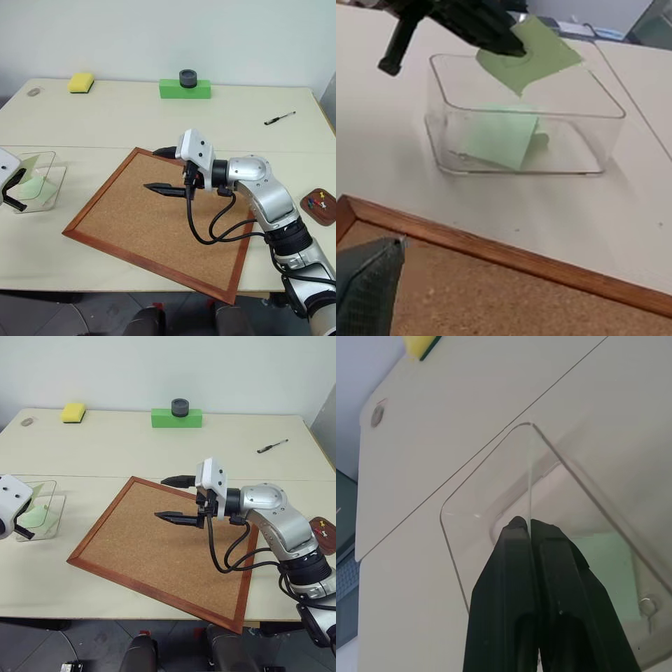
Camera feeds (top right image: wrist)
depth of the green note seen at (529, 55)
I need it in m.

It's 0.394 m away.

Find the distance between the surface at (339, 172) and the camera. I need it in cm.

It's roughly 38.5 cm from the lens.

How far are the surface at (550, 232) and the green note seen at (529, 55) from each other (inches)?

About 5.0 in.

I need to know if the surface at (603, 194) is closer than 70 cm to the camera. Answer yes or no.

yes

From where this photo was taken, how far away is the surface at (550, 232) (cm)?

Approximately 37.1 cm.

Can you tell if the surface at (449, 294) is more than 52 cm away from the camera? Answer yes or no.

no

